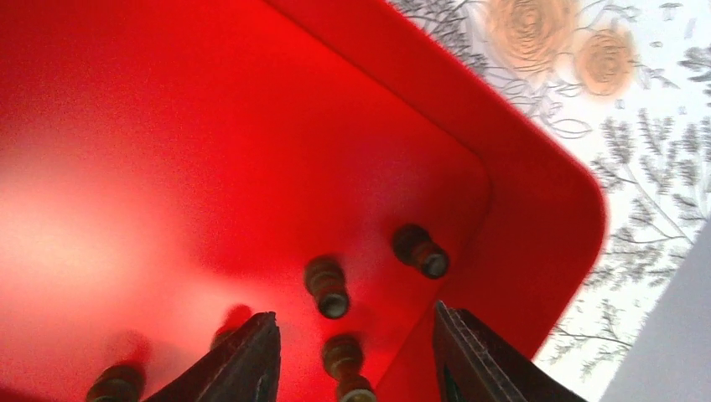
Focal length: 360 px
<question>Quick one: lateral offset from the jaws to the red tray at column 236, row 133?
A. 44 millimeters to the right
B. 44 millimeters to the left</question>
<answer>B</answer>
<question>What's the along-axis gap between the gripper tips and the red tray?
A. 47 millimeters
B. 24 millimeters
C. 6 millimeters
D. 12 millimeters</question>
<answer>A</answer>
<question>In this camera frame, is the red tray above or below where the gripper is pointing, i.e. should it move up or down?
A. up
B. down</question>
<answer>A</answer>
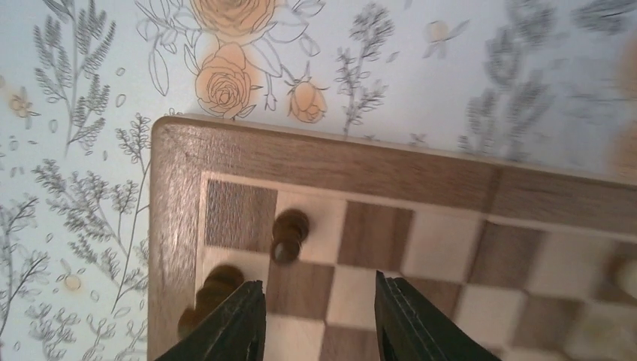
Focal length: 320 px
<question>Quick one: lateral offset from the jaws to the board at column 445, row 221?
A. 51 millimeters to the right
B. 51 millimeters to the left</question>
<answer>A</answer>
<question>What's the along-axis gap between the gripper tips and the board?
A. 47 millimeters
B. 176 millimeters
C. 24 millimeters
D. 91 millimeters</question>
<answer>A</answer>
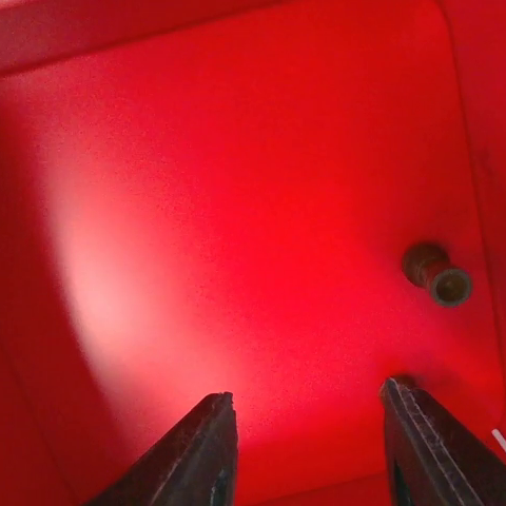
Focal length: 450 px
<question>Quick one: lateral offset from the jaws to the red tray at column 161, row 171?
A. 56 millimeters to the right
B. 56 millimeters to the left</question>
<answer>B</answer>
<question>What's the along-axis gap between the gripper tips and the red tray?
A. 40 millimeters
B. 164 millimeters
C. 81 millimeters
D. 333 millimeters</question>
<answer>C</answer>
